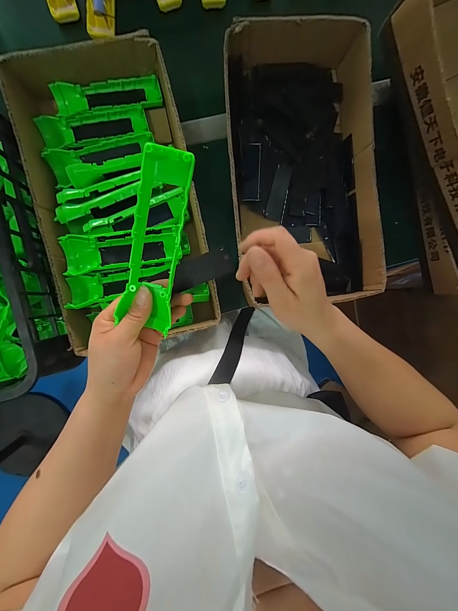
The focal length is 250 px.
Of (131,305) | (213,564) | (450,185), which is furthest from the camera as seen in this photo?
(450,185)

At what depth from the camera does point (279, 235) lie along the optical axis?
0.722 feet

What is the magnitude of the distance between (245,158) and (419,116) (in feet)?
0.831

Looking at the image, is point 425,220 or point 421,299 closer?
point 425,220

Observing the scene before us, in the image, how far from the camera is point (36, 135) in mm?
388

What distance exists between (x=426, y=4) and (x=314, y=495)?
1.759ft

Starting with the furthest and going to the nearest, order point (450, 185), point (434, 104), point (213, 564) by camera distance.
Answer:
point (450, 185), point (434, 104), point (213, 564)

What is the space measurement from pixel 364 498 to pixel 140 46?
584 mm

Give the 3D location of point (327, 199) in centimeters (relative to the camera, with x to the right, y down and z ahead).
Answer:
(17.8, -19.2, 45.5)

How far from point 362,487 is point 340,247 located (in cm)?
37.6

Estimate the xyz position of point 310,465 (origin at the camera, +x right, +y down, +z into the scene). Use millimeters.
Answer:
(65, 127, 200)

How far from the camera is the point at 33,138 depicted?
1.248 feet

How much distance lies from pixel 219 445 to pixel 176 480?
0.130 feet

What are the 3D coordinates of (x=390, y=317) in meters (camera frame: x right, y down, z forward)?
(0.509, 0.038, 0.792)

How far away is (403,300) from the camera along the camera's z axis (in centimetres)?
72.2

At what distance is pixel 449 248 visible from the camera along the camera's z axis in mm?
417

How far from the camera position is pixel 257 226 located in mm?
449

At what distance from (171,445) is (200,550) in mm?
69

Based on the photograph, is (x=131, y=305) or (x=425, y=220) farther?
(x=425, y=220)

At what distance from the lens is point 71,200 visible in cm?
37.8

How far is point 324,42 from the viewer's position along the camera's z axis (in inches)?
16.25

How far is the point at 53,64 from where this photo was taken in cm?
36.4
